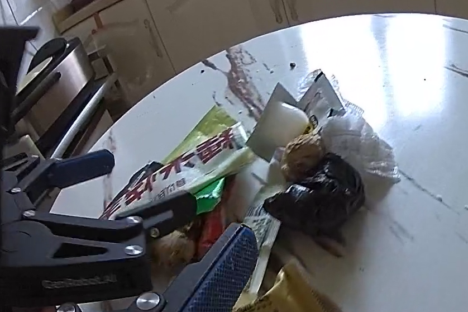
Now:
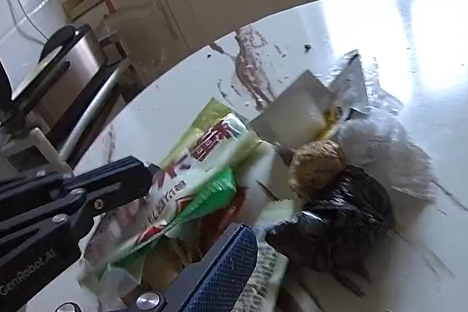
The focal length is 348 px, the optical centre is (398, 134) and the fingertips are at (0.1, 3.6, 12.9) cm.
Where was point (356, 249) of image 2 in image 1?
[334, 216]
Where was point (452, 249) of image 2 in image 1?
[412, 220]
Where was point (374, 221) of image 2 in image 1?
[350, 194]
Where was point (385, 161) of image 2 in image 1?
[357, 151]
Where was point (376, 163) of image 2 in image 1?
[350, 152]
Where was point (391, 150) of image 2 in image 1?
[361, 142]
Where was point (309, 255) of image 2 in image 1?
[298, 219]
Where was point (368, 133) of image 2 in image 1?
[344, 127]
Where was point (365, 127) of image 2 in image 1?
[342, 122]
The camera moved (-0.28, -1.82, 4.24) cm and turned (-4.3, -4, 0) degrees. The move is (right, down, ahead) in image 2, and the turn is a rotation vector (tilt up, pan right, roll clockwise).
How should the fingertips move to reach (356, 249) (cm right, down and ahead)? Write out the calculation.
Same point in image 1: (334, 216)
Lens distortion: small
Without the rotation = (334, 216) rotated by (4.3, 4, 0) degrees = (360, 188)
Parallax in y = 188 − 249 = -61 px
Pixels from centre = 188 − 134 = 54 px
Depth = (focal length × move down − pixels from centre × move ahead) ÷ parallax = (348 × (-1.82) − 54 × 4.24) ÷ (-61) = (-633.36 − 228.96) ÷ (-61) = -862.32 ÷ (-61) = 14.1 cm
Right of the camera ≈ -1.8 cm
Down from the camera ≈ 4.9 cm
From the fingertips = (right, down, depth) − fingertips = (-1.8, 4.9, 14.1) − (0.1, 3.6, 12.9) = (-1.9, 1.3, 1.2) cm
Is that point where the fingertips would close? maybe
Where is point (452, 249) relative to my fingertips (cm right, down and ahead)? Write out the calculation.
Same point in image 1: (412, 220)
Lens distortion: small
Without the rotation = (412, 220) rotated by (4.3, 4, 0) degrees = (436, 193)
Parallax in y = 193 − 249 = -56 px
Pixels from centre = 193 − 134 = 59 px
Depth = (focal length × move down − pixels from centre × move ahead) ÷ parallax = (348 × (-1.82) − 59 × 4.24) ÷ (-56) = (-633.36 − 250.16) ÷ (-56) = -883.52 ÷ (-56) = 15.8 cm
Right of the camera ≈ 2.5 cm
Down from the camera ≈ 5.5 cm
From the fingertips = (right, down, depth) − fingertips = (2.5, 5.5, 15.8) − (0.1, 3.6, 12.9) = (2.4, 1.9, 2.9) cm
Is that point where the fingertips would close? no
